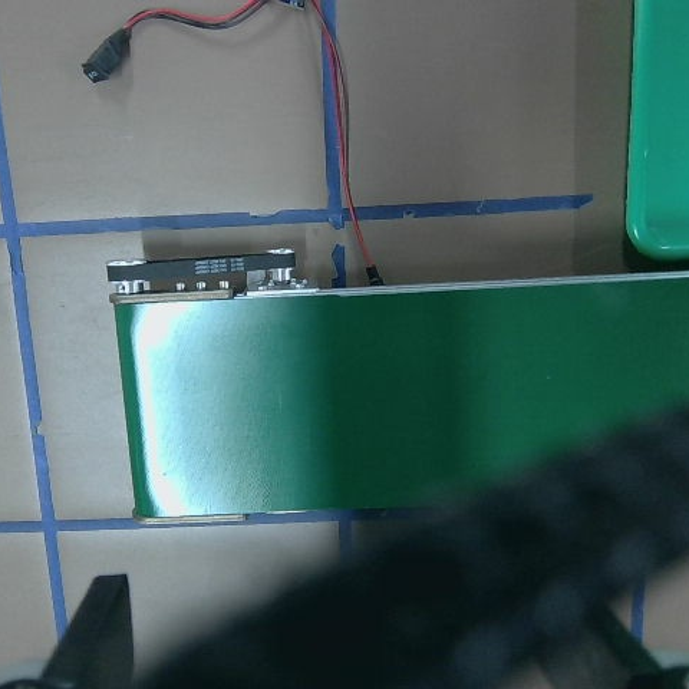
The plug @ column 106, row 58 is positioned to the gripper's left.
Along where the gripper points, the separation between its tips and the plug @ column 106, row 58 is 31.3 centimetres.
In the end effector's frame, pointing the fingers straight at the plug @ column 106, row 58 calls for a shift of 12.8 centimetres to the left and 21.8 centimetres up.
